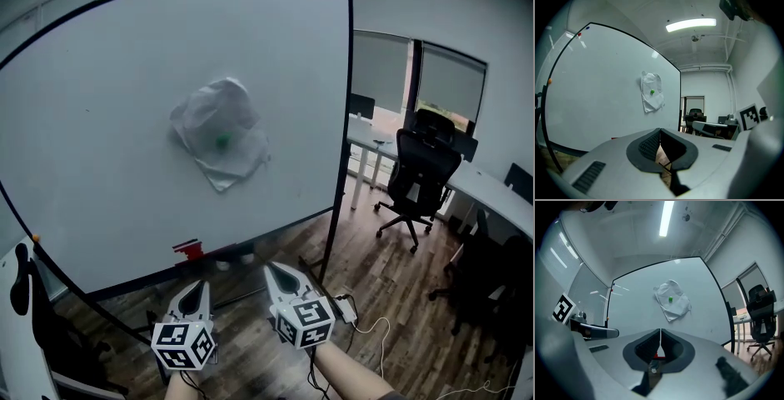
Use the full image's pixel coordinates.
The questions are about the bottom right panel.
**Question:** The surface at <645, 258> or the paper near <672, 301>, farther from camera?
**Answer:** the surface at <645, 258>

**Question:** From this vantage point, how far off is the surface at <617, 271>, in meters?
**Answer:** 1.702 meters

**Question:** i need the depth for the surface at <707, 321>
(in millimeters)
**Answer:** 328 millimeters

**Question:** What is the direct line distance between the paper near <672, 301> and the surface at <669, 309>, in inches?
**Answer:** 2.6 inches

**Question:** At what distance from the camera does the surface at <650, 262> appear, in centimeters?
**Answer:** 205.6 centimeters

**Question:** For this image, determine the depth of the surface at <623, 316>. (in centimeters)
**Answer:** 49.3 centimeters

